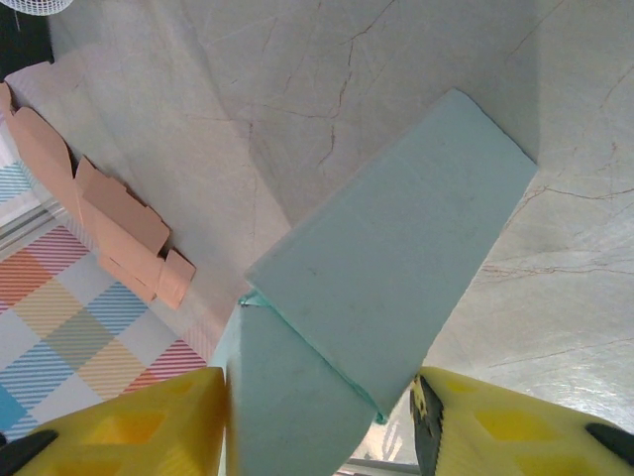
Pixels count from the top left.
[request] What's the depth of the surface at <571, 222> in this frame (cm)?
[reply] 13.5
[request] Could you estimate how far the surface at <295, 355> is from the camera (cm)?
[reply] 8.6
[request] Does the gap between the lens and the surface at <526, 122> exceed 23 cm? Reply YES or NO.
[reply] NO
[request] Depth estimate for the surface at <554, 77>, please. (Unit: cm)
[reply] 11.1
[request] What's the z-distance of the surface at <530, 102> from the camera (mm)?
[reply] 119
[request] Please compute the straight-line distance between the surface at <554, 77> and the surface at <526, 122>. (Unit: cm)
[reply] 1.5
